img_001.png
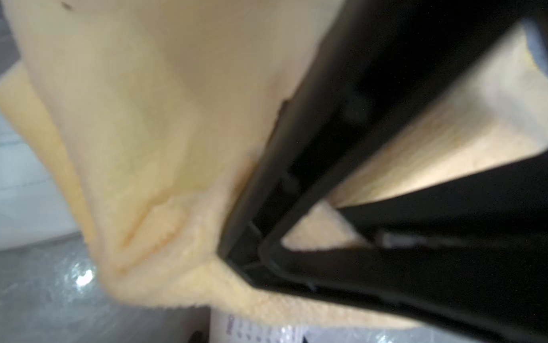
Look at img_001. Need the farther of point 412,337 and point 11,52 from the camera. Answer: Looks like point 412,337.
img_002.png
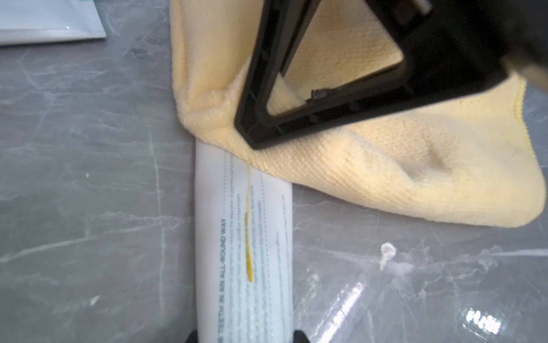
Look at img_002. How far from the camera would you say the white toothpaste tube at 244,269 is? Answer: I'd estimate 9.5cm.
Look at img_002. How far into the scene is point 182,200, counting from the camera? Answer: The depth is 11.2cm.
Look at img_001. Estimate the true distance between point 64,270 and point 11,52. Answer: My estimate is 7.2cm.
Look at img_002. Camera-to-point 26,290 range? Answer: Close to 8.2cm.
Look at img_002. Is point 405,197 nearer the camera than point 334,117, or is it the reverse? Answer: Looks like point 334,117.
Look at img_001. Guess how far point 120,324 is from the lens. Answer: That's 8.5cm.
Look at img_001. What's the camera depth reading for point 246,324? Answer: 7.3cm, roughly.
